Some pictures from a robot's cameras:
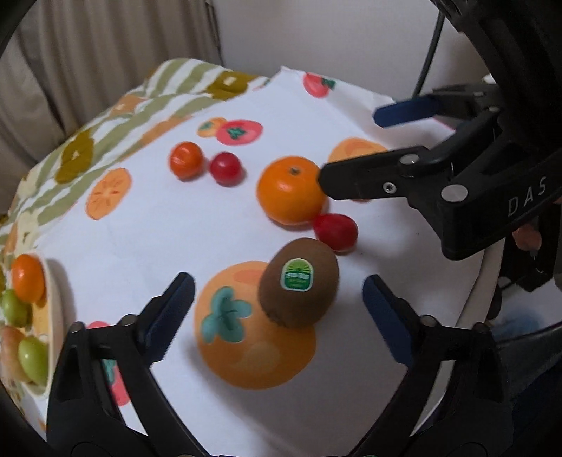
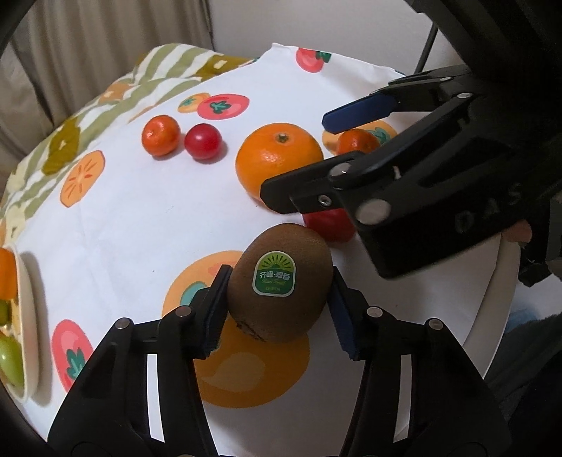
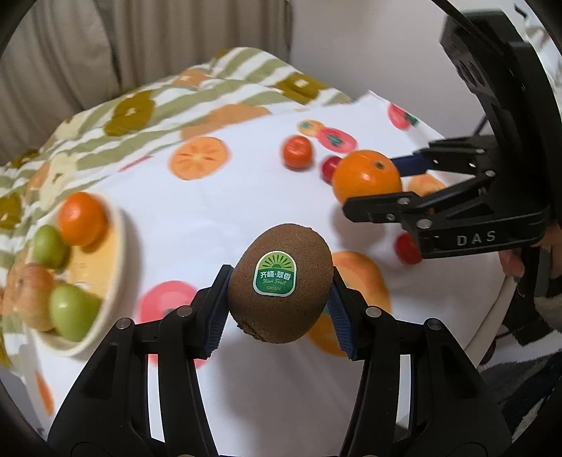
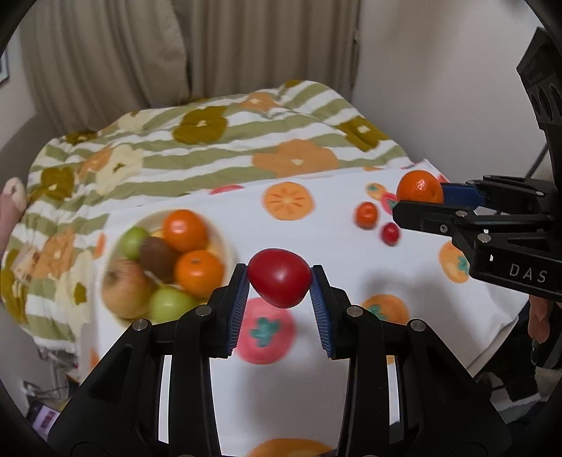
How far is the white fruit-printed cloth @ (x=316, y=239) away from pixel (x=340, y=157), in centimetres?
49.4 cm
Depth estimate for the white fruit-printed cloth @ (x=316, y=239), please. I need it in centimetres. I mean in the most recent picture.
31.2 cm
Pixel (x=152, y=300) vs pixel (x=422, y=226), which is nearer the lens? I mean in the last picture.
Pixel (x=422, y=226)
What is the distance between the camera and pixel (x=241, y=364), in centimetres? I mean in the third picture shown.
14.0 cm
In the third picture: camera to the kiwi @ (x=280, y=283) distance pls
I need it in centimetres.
8.6 cm
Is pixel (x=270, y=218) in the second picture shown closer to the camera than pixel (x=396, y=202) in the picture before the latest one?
No
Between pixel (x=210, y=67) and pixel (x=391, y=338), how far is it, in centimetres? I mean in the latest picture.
133.9 cm
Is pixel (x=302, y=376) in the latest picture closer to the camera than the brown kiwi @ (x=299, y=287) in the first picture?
No
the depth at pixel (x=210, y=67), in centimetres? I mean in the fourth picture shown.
97.1 cm
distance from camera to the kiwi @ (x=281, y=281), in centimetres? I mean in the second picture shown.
8.6 cm
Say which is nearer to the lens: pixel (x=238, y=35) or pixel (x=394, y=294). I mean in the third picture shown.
Pixel (x=394, y=294)
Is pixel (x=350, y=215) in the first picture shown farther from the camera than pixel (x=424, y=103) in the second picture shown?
Yes
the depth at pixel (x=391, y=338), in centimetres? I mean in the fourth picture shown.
6.3 cm
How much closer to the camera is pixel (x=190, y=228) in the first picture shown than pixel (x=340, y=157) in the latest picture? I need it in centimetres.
52.6 cm
